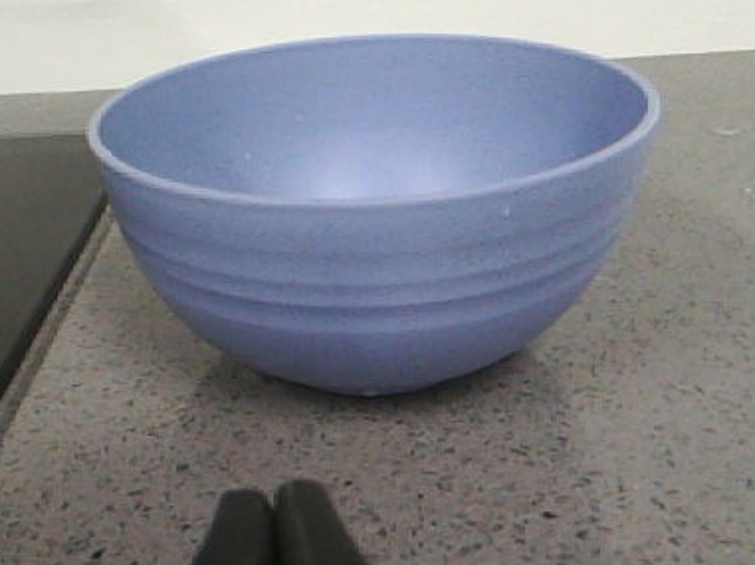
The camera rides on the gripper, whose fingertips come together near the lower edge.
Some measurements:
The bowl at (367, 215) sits 9.5 cm from the gripper's fingertips.
